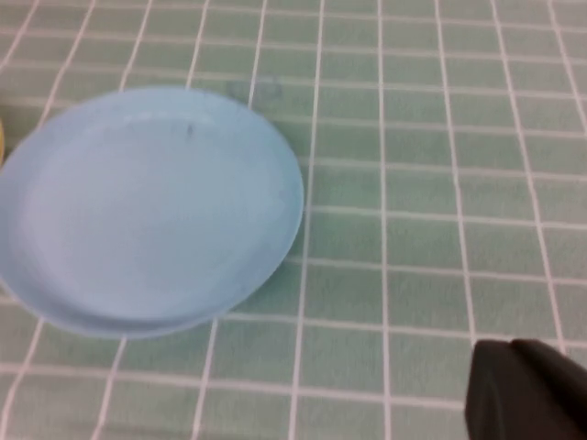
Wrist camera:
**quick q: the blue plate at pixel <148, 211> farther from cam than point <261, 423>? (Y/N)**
Y

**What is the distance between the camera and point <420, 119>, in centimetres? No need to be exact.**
about 41 centimetres

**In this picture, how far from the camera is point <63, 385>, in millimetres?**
about 297 millimetres

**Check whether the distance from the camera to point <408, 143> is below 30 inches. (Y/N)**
Y

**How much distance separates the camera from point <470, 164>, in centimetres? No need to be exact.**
about 39 centimetres

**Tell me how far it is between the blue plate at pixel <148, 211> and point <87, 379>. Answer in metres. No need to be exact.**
about 0.11 metres

